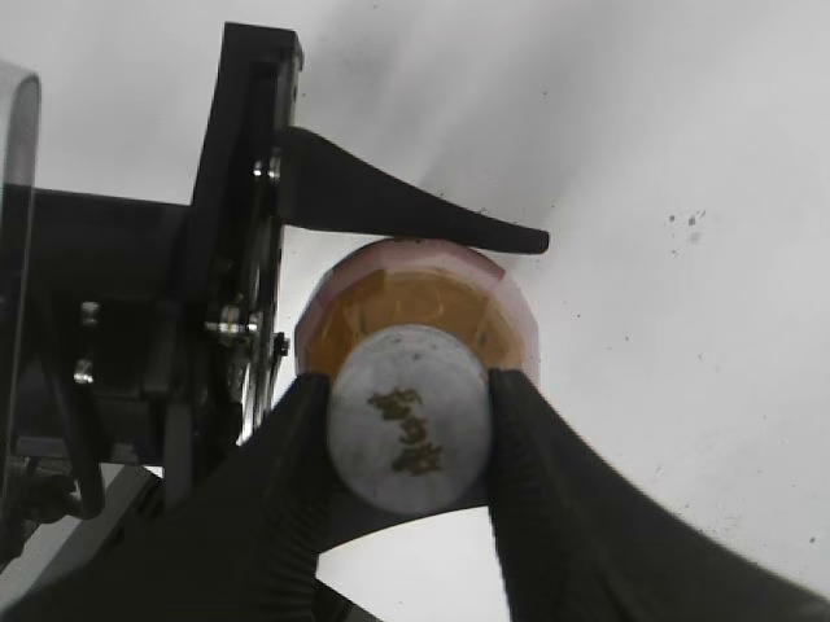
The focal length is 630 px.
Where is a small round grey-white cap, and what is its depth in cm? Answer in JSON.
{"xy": [411, 417], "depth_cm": 10.5}
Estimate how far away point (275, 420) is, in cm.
9.7
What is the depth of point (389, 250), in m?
0.155
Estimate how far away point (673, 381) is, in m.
0.318
